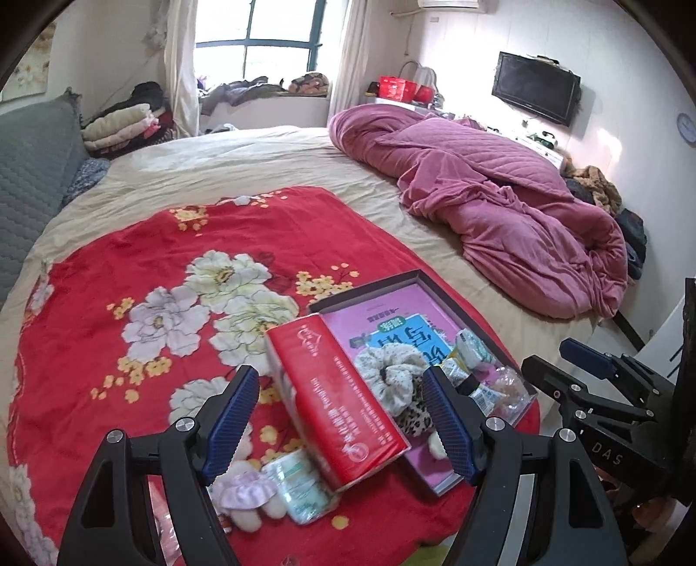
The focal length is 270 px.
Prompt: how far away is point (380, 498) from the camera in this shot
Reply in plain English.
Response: Around 22.7 centimetres.

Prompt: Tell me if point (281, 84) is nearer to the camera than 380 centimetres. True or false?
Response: true

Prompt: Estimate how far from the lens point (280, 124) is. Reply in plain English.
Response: I'd estimate 242.0 centimetres.

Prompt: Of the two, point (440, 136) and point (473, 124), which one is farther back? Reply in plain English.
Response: Probably point (473, 124).

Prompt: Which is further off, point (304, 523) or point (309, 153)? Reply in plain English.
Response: That's point (309, 153).

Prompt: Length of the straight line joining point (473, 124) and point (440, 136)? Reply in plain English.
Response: Somewhere around 35.5 centimetres.

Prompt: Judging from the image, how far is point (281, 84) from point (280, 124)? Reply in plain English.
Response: roughly 49.2 centimetres

